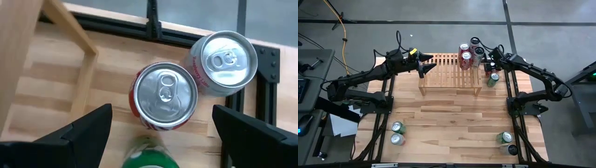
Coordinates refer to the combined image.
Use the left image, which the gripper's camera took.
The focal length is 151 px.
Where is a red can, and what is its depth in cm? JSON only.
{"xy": [162, 95], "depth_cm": 13.0}
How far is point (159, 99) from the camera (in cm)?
12.9
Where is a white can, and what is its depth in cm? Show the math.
Pixel: (223, 61)
Endpoints: (205, 36), (240, 89)
Size in pixels = sqrt((240 - 205)^2 + (89 - 36)^2) = 64 px
True size: about 6.0 cm
Distance from the camera = focal length * true size / size in pixels = 151 * 6.0 / 64 = 14.2 cm
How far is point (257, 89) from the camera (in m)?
0.263
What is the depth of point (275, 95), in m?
0.245
